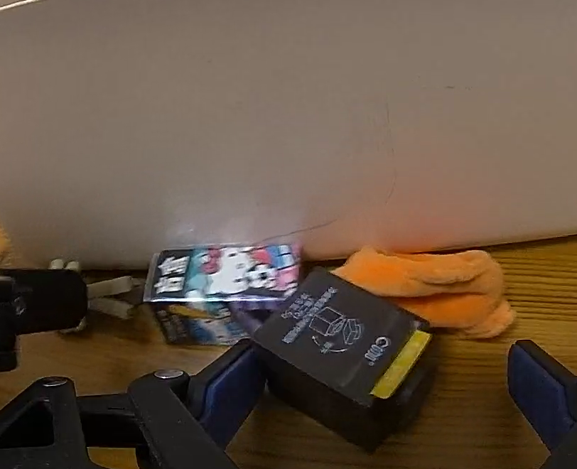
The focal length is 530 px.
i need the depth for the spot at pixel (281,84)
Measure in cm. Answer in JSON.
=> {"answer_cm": 13.3}
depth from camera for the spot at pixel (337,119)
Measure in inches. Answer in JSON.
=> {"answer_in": 5.6}
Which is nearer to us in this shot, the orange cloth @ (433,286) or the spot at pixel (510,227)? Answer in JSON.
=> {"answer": "orange cloth @ (433,286)"}
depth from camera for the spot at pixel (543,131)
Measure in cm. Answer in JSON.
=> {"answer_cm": 14.3}
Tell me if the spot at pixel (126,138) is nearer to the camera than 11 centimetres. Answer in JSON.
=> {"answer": false}
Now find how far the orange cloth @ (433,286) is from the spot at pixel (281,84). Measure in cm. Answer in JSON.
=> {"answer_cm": 6.9}
